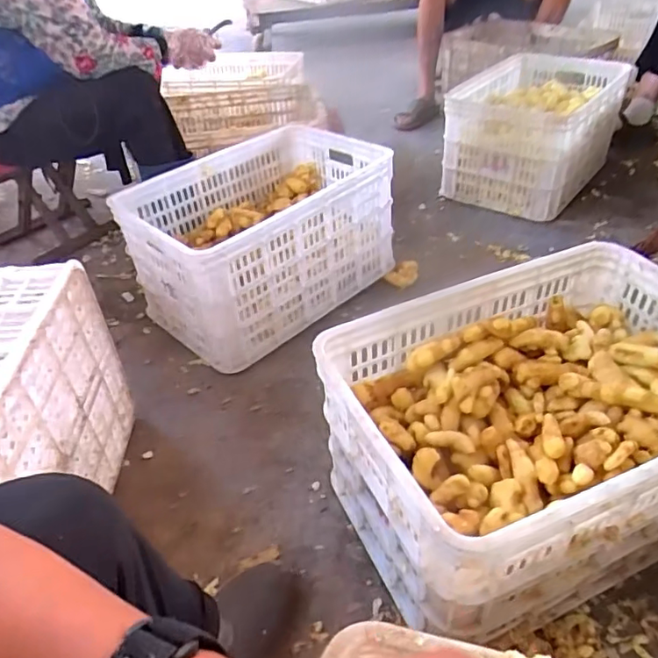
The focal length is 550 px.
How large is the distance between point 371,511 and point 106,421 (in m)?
0.45

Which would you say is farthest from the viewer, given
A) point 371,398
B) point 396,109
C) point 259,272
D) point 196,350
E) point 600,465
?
point 396,109

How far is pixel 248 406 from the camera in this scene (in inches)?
41.07

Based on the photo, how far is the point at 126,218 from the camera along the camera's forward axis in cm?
106.1

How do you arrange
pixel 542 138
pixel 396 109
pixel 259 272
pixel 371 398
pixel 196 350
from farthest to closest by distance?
pixel 396 109 > pixel 542 138 > pixel 196 350 > pixel 259 272 > pixel 371 398

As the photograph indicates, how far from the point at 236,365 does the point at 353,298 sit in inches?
12.75

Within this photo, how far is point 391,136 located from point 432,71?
0.991ft

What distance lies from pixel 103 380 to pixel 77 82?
69.6 centimetres

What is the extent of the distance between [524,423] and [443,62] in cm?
172.8

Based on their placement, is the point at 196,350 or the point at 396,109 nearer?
the point at 196,350

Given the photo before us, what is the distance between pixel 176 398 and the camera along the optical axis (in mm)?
1066

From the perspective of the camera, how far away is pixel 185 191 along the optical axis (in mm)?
1233

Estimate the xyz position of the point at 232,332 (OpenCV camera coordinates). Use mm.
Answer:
(-185, 8, 1063)

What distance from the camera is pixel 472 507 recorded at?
0.66 m

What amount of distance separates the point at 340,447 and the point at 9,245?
4.155ft

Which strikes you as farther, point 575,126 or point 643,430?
point 575,126

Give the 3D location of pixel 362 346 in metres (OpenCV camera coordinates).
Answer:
(0.047, 0.025, 0.770)

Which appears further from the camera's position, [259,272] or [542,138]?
[542,138]

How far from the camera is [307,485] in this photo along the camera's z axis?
89.5 cm

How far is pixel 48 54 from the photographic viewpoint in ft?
3.67

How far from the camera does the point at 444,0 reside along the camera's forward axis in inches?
79.61

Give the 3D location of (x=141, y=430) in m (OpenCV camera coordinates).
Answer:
(-0.340, 0.184, 1.006)

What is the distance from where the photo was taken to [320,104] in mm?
1590
